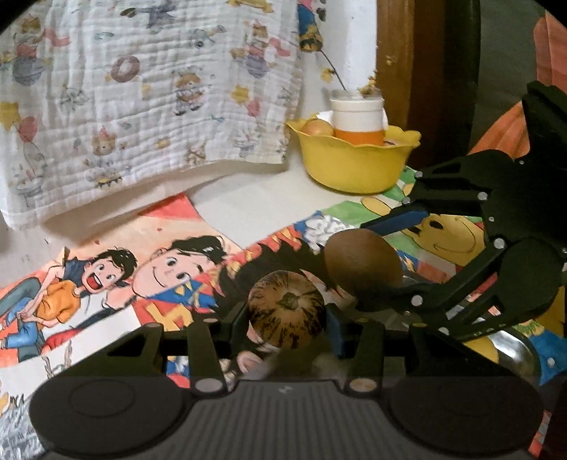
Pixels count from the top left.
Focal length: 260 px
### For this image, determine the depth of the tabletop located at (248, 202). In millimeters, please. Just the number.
391

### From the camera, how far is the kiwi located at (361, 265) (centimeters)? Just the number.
18

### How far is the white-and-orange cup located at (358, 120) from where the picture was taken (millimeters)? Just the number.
341

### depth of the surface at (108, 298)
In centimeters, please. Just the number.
23

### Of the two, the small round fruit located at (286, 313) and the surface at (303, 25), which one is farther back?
surface at (303, 25)

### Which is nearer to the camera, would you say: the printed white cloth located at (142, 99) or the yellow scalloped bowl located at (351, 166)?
printed white cloth

